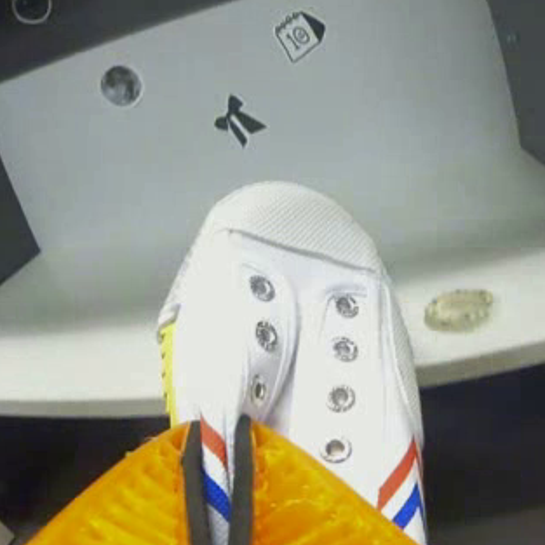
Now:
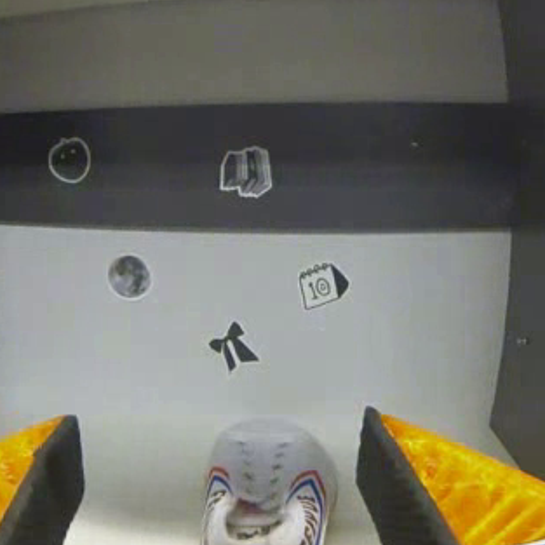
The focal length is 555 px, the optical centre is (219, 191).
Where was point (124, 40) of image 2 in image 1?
out of view
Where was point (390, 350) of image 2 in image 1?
[389, 77]
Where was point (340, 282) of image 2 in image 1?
[316, 27]
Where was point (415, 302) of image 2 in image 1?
[396, 25]
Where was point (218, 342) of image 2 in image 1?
[222, 120]
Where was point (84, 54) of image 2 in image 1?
out of view
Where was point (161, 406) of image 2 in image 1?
[200, 204]
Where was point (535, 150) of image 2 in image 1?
out of view
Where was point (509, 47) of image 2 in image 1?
out of view
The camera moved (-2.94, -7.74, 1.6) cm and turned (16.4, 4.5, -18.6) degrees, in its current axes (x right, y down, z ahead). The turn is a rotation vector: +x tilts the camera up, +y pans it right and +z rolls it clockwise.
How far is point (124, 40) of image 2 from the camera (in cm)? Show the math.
Match in image 1: out of view, so can't triangulate
Estimated depth: about 47.1 cm
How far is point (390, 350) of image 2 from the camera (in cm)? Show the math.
Match in image 1: (389, 77)
Lens distortion: too large to triangulate
Estimated depth: about 42.4 cm
